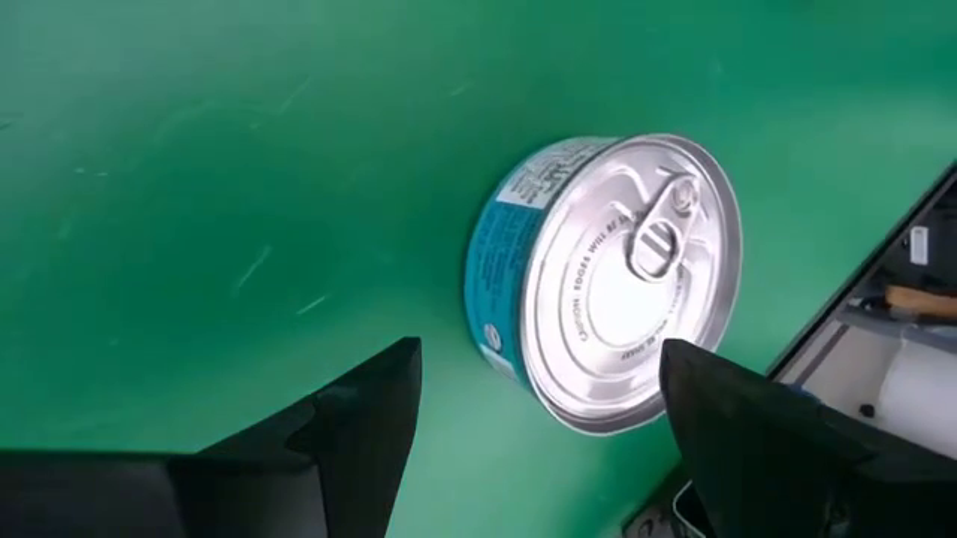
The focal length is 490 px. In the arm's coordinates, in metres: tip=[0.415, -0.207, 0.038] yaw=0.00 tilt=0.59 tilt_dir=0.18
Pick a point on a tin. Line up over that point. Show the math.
Tin: pixel (603, 262)
Going straight down, the gripper lands at: (444, 311)
Gap right in the picture ≈ 0.034 m
Gap up in the picture ≈ 0.015 m
Picture right, in the arm's axes = (cos(yaw), sin(yaw)) = (cos(0.00), sin(0.00)) = (1.000, 0.000)
Picture up, in the arm's axes = (-sin(yaw), cos(yaw)) = (0.000, 1.000)
Move = gap right × picture right + gap up × picture up = 0.034 × (1.000, 0.000) + 0.015 × (0.000, 1.000) = (0.034, 0.015) m
Target = tip + move = (0.415, -0.207) + (0.034, 0.015) = (0.449, -0.192) m
Length of the move = √(0.034² + 0.015²) = 0.037 m
Lined up to begin with (within 0.02 m)? 0.037 ≥ 0.02, so no
